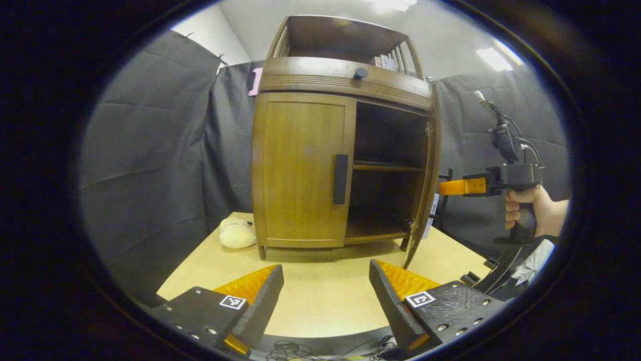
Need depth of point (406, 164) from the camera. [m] 0.617m.
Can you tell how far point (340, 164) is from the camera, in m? 0.440m.
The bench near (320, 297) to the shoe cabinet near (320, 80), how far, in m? 0.694m.
